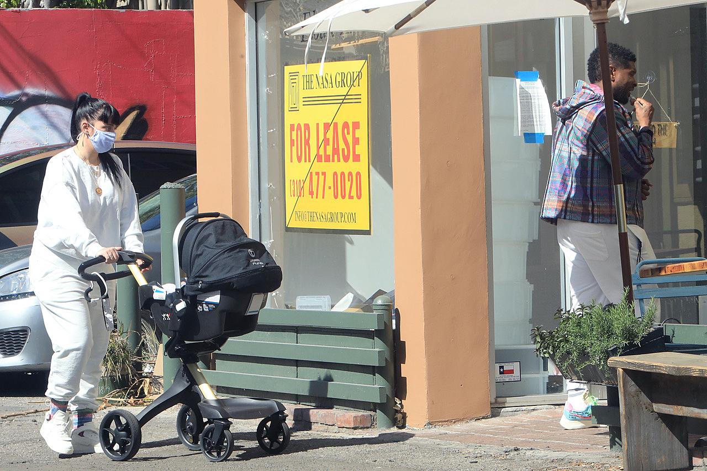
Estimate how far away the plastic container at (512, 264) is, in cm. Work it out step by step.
Edges: (509, 241), (509, 281)
Physical span ≈ 26.7 cm
Span in the image = 281 - 241 = 40 px
Focal length ≈ 2010 px
Depth = focal length * physical span / span in the image = 2010 * 26.7 / 40 = 1341.7 cm
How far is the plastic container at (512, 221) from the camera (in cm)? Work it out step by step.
Edges: (492, 221), (539, 221)
Physical span ≈ 32.0 cm
Span in the image = 539 - 492 = 47 px
Depth = focal length * physical span / span in the image = 2010 * 32.0 / 47 = 1368.5 cm
